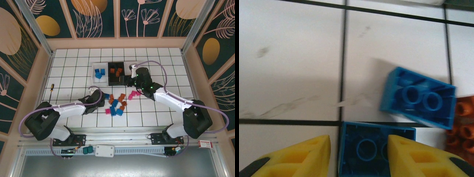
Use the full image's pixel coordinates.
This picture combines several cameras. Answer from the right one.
Looking at this photo, what's the depth of the surface at (388, 16), in inches?
Looks like 5 inches.
Please tell me the depth of the surface at (374, 97) as seen from the camera. Report lengths in inches.
Approximately 5 inches.
Is the upside-down blue lego at (364, 147) less than 7 inches out from the lens? Reply YES or NO.
YES.
Hey, which is nearer the camera, the surface at (401, 83) or the surface at (282, 156)?
It looks like the surface at (282, 156) is nearer.
How far into the scene is the surface at (345, 107), counting from the camera, in inches?
Estimated at 4 inches.
Give me the range from the camera to the surface at (388, 42). Report lengths in inches.
The surface at (388, 42) sits about 5 inches away.
